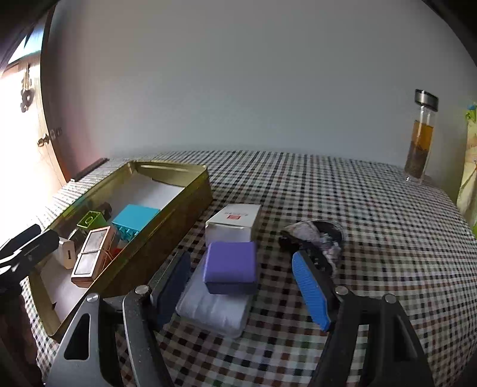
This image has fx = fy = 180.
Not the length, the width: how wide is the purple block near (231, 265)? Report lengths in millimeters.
38 millimeters

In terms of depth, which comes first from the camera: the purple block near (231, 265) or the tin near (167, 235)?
the purple block

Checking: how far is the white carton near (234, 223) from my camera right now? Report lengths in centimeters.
Roughly 15.4 centimeters from the viewpoint.

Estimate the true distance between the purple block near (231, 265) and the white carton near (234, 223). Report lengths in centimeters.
I'd say 3.9 centimeters.

